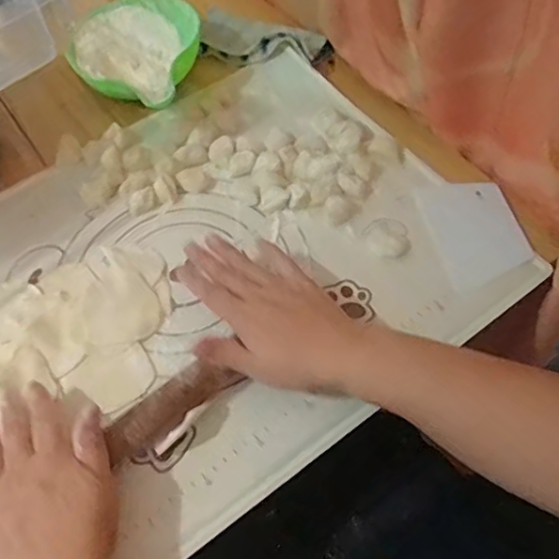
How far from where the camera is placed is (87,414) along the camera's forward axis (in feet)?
1.321

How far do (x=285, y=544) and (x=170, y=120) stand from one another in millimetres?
433

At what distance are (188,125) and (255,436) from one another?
1.108 ft

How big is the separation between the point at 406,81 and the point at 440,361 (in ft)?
1.096

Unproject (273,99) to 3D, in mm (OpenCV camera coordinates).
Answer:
(-6, -204, 659)

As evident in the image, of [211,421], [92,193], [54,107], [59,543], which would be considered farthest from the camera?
[54,107]

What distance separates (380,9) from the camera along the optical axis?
56.3cm

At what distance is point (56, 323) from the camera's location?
1.628 feet

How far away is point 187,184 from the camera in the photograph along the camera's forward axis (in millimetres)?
582

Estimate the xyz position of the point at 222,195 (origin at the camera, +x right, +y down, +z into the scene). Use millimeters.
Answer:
(-57, -83, 579)

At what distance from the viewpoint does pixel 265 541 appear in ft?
1.626

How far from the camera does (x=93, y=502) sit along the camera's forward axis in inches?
14.73

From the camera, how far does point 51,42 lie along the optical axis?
50.2cm

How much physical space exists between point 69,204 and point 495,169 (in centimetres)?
42.1

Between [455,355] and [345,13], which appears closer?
[455,355]

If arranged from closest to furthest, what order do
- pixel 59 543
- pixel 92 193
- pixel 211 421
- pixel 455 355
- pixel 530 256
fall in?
pixel 59 543 → pixel 455 355 → pixel 211 421 → pixel 530 256 → pixel 92 193

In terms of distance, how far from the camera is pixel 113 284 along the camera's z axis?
0.520m

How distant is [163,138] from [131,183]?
64mm

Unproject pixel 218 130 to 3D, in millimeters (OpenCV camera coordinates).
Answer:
(-65, -159, 620)

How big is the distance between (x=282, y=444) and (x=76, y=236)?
287 millimetres

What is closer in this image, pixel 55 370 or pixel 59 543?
pixel 59 543

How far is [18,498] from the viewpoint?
37.0 centimetres
